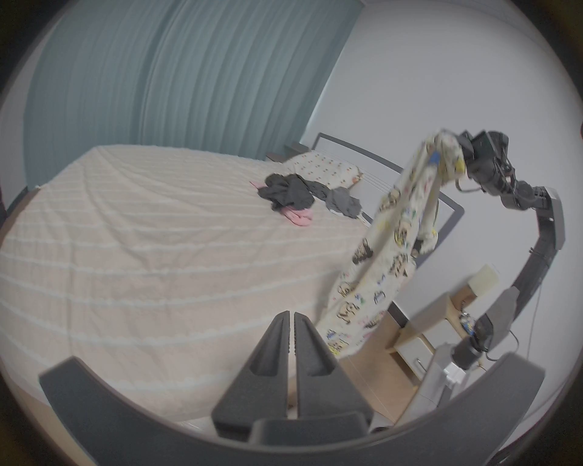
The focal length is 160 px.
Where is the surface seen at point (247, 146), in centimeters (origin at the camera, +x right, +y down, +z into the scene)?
(-45.5, -92.9, 152.9)

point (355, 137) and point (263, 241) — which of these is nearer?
point (263, 241)

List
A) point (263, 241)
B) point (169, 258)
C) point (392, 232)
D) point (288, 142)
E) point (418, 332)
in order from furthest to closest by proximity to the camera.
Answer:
point (288, 142)
point (418, 332)
point (263, 241)
point (169, 258)
point (392, 232)

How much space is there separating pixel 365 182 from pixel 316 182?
0.40 meters

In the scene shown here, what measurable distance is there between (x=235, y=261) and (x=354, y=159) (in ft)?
4.13

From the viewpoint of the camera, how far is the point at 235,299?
314 mm

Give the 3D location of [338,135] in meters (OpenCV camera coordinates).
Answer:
(0.462, -0.939, 1.331)

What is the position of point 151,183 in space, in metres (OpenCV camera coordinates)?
(-0.578, -0.206, 0.505)

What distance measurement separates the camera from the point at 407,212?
0.638 feet

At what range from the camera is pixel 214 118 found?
3.818 ft

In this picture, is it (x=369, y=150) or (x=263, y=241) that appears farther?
(x=369, y=150)

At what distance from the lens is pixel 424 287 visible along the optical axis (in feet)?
2.64

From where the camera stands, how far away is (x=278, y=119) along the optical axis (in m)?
1.54

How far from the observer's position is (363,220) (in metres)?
1.08

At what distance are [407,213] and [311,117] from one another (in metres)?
1.95

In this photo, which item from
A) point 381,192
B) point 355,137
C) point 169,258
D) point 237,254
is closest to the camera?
point 169,258

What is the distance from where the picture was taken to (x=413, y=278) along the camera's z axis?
2.903 feet

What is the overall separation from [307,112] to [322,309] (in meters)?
2.01

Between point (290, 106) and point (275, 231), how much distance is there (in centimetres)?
166.6

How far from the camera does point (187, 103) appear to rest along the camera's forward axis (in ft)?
3.13

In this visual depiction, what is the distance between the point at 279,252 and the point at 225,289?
210 mm

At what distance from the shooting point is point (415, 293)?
85.2 cm

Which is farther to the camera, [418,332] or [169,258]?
[418,332]
